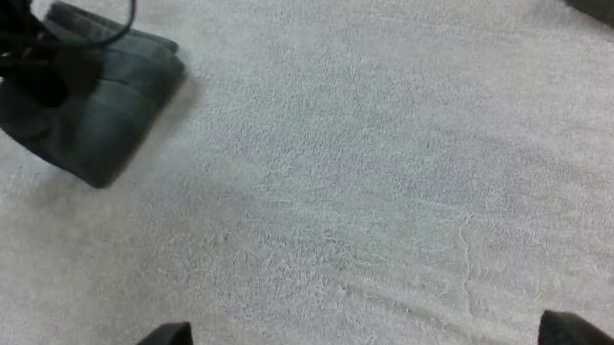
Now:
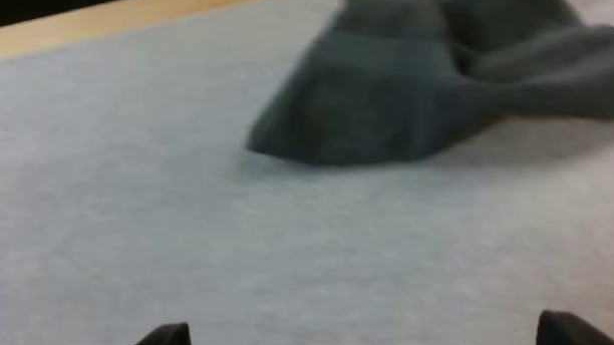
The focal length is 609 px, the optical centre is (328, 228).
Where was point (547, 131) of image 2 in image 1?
out of view
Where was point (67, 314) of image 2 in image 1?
[334, 88]
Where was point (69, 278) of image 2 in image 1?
[342, 59]
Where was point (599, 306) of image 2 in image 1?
out of view
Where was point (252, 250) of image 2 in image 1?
[527, 83]
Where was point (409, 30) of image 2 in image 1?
out of view
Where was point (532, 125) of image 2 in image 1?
out of view
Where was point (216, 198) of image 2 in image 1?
[502, 29]
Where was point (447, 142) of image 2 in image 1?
out of view
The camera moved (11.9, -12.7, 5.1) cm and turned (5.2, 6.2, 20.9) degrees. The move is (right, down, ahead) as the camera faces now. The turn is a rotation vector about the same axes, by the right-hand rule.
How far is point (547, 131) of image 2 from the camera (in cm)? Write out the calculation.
In image 1: out of view, so can't triangulate
Depth by eye ≈ 42.3 cm
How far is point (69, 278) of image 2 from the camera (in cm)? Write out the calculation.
In image 1: (342, 59)
Lens distortion: small
Corrected for the turn = (342, 59) rotated by (-5.2, -6.2, -20.9) degrees = (227, 133)
Shift in x = 227 − 69 = 158 px
Pixels from centre = 227 − 328 = -101 px
Depth = (focal length × move right − pixels from centre × move ahead) ÷ shift = (609 × 11.9 − (-101) × 5.1) ÷ 158 = (7247.1 − (-515.1)) ÷ 158 = 7762.2 ÷ 158 = 49.1 cm
